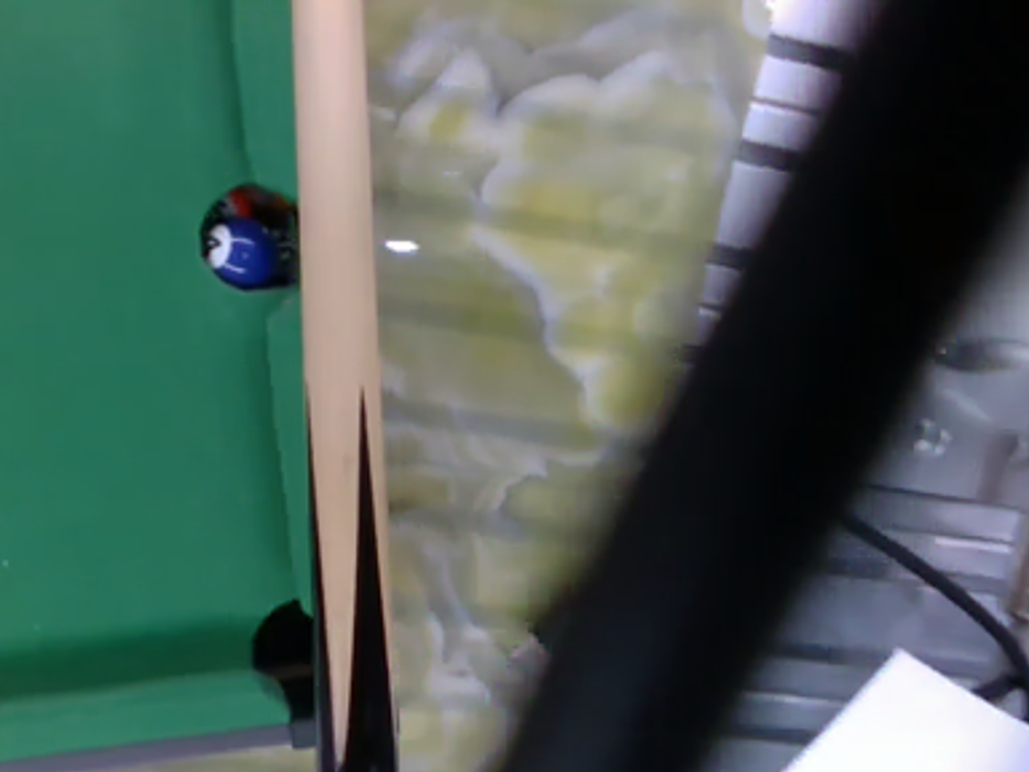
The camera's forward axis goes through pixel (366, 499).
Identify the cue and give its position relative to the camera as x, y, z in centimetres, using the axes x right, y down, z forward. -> (-0.4, -4.2, 16.5)
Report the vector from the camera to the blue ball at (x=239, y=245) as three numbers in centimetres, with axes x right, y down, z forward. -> (-4.3, -8.5, 40.6)
